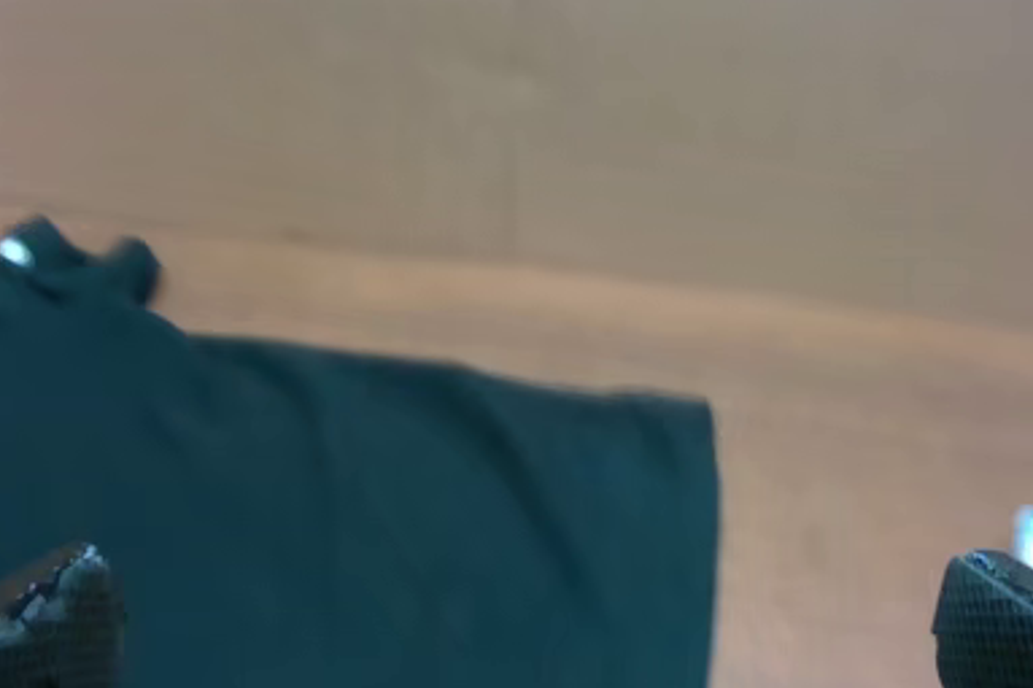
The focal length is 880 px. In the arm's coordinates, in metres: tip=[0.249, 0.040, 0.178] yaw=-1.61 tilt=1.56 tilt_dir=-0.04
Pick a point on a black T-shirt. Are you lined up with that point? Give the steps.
Black T-shirt: pixel (405, 535)
Where the gripper would land if lowered straight down: below the picture
Offset right in the picture ≈ -0.048 m
Offset up in the picture ≈ 0.224 m
Picture right, in the arm's axes = (cos(yaw), sin(yaw)) = (cos(-1.61), sin(-1.61)) = (-0.039, -0.999)
Picture up, in the arm's axes = (-sin(yaw), cos(yaw)) = (0.999, -0.039)
Move = offset right × picture right + offset up × picture up = -0.048 × (-0.039, -0.999) + 0.224 × (0.999, -0.039) = (0.226, 0.039) m
Target = tip + move = (0.249, 0.040) + (0.226, 0.039) = (0.475, 0.079) m
Length of the move = √(0.226² + 0.039²) = 0.229 m
Lined up (within 0.02 m)? 0.229 ≥ 0.02, so no
